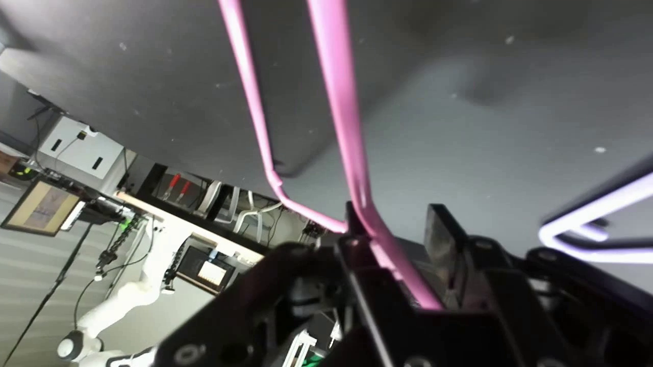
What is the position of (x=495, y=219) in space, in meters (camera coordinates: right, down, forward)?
(0.110, 0.022, 0.245)

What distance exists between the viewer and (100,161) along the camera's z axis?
2231 millimetres

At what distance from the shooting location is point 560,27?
10.6 centimetres

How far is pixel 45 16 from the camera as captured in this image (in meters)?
0.253

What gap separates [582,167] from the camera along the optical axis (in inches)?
6.21

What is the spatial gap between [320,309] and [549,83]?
10.7cm

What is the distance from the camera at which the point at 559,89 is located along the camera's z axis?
12.6 centimetres

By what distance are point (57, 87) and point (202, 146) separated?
187 millimetres

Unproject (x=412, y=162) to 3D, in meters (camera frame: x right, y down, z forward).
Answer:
(0.050, -0.013, 0.219)

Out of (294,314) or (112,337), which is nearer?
(294,314)

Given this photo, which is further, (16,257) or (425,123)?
(16,257)

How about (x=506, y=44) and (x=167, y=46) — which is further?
(x=167, y=46)

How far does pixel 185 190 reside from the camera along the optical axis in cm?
210.2

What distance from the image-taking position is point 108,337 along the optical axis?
166.57 inches

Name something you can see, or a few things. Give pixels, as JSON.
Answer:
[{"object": "hanger", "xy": [340, 87]}]

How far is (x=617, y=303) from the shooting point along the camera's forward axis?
0.322ft

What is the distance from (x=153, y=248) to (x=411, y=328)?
1.949 m
